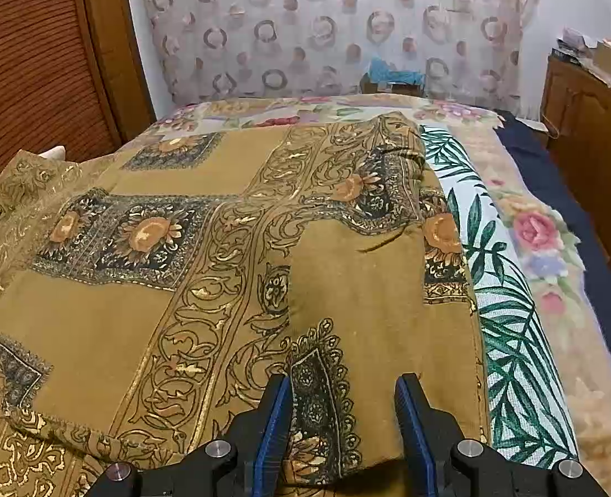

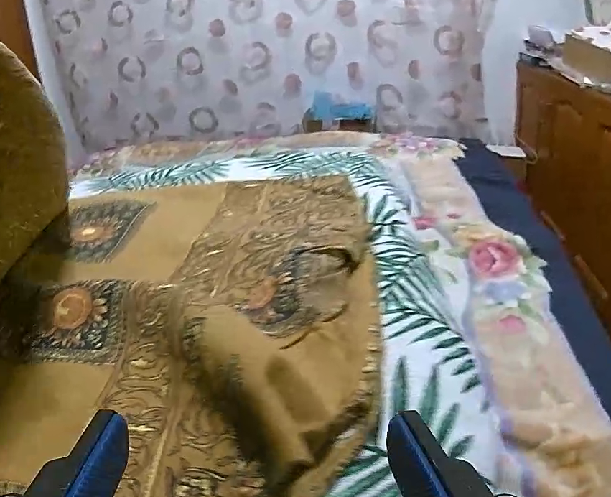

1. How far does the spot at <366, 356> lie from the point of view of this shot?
204 mm
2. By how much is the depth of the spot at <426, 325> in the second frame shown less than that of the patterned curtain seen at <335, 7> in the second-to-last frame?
1320 mm
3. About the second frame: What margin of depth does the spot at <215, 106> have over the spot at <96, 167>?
807 mm
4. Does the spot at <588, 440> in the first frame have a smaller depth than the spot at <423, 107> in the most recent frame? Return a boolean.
true
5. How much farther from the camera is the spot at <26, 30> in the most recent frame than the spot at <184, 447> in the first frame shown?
1700 mm
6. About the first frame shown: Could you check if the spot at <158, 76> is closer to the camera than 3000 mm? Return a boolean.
true
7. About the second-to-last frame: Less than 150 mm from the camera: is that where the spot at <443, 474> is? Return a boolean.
true
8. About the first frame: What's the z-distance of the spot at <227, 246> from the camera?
164 mm
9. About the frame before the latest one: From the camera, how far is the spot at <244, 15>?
1654 mm
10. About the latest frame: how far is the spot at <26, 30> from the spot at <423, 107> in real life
2068 mm
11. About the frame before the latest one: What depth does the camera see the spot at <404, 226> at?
162 mm
